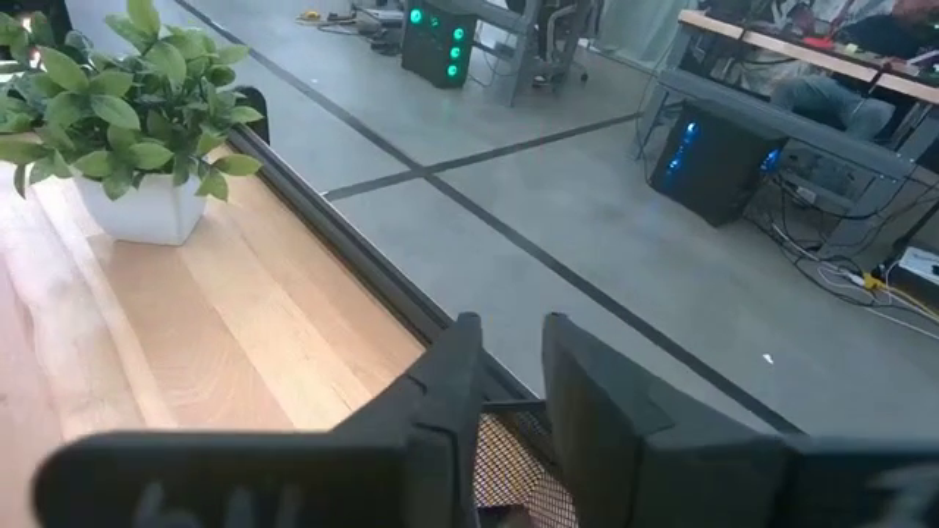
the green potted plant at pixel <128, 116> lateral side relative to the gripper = left
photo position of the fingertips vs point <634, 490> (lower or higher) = higher
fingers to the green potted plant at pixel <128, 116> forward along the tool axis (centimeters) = 18.1
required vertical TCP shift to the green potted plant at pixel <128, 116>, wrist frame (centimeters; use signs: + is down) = -3.8
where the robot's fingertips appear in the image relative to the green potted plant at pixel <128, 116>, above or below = below
